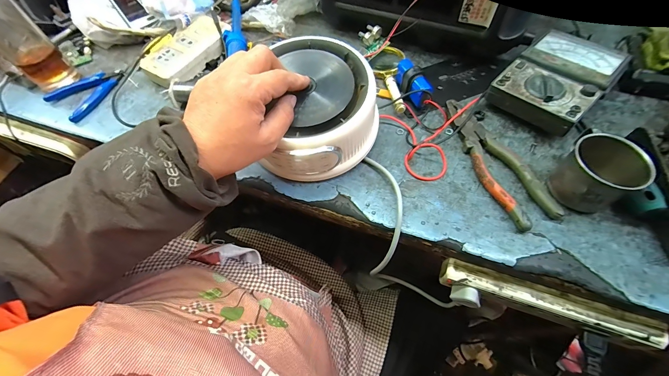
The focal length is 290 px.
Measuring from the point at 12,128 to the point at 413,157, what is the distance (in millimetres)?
635

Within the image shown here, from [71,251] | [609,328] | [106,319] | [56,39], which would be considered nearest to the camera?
[106,319]

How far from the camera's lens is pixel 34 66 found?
476 millimetres

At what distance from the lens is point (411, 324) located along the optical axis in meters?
0.507

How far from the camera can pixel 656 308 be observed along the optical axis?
27.8 cm

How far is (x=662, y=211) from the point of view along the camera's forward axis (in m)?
0.301

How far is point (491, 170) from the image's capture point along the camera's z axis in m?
0.365

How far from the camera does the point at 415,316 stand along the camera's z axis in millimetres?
510

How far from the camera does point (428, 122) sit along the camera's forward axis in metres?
0.411

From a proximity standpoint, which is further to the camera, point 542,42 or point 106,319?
point 542,42

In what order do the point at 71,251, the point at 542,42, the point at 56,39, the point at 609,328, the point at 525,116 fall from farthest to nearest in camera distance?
the point at 56,39, the point at 542,42, the point at 525,116, the point at 609,328, the point at 71,251

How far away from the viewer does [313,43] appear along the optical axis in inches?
14.39

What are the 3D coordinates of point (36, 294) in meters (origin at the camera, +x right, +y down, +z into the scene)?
(-0.241, 0.086, 0.236)

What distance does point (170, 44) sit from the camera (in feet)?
1.577

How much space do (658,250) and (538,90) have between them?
0.216 metres

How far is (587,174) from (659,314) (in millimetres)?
150

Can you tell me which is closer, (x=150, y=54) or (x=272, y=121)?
(x=272, y=121)

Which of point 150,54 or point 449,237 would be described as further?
point 150,54

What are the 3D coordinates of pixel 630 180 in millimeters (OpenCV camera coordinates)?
(299, -7, 295)

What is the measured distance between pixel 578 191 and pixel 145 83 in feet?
2.052

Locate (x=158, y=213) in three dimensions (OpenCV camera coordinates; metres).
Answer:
(-0.149, 0.022, 0.248)

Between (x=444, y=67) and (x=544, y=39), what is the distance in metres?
0.140

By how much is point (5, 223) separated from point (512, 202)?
1.528ft
